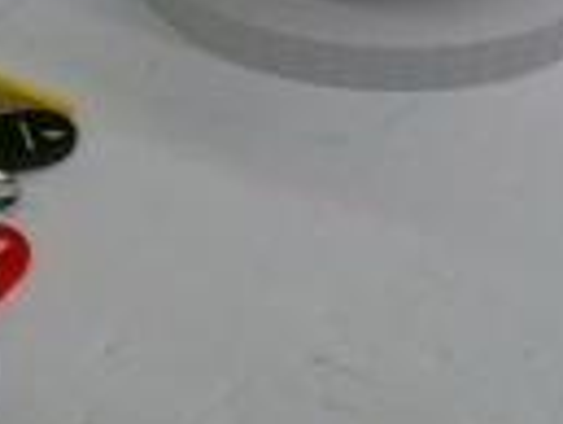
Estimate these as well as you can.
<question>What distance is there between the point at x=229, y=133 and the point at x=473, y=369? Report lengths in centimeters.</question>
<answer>Approximately 9.3 centimeters.</answer>
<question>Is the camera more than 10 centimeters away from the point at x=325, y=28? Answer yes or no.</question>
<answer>Yes.</answer>
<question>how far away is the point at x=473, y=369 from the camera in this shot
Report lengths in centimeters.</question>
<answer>Approximately 19.9 centimeters.</answer>
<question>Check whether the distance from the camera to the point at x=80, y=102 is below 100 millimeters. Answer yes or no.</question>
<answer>No.</answer>
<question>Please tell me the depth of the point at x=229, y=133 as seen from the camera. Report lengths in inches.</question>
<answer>Approximately 9.9 inches.</answer>
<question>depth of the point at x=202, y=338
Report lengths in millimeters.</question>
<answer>Approximately 203 millimeters.</answer>
